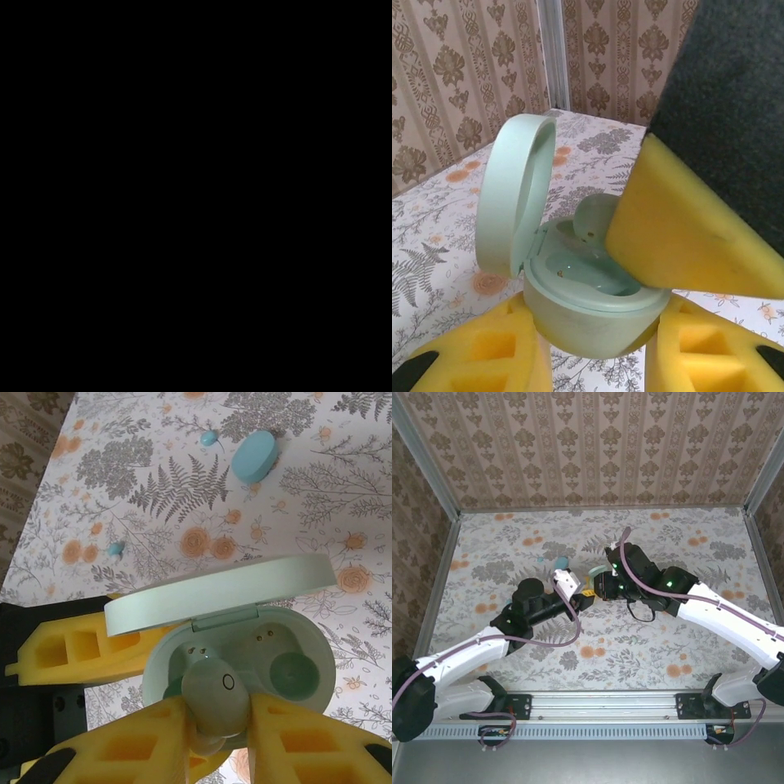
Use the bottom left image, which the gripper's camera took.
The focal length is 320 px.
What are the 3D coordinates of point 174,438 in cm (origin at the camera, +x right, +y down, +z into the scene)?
(-3.0, -21.3, 45.7)

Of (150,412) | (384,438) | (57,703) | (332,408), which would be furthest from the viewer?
(150,412)

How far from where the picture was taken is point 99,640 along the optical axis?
0.110m

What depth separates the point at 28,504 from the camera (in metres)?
0.655

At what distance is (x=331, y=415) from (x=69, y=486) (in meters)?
0.413

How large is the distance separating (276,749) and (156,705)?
1.34 inches

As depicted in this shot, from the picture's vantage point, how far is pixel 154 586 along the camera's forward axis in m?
0.073

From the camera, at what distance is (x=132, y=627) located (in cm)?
7.1

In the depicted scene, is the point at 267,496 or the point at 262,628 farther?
the point at 267,496

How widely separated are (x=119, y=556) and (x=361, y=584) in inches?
12.29

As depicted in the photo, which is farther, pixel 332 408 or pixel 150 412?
pixel 150 412

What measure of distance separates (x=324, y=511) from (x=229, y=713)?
0.304m

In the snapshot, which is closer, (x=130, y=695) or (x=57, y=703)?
(x=57, y=703)

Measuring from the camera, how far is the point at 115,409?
0.536 m

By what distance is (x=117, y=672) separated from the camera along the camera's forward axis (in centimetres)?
11.5

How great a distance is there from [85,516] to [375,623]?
16.92 inches

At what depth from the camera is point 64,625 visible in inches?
4.33

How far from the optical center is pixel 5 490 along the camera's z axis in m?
0.618

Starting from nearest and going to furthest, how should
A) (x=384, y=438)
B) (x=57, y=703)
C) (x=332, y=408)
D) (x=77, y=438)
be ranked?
(x=57, y=703)
(x=384, y=438)
(x=332, y=408)
(x=77, y=438)

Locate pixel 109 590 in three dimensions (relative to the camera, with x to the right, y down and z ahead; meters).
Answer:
(-0.119, 0.003, 0.452)

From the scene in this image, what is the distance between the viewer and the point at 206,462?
1.377 ft

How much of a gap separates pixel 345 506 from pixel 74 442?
1.553 ft

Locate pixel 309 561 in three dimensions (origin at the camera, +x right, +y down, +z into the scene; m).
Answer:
(0.024, -0.006, 0.068)
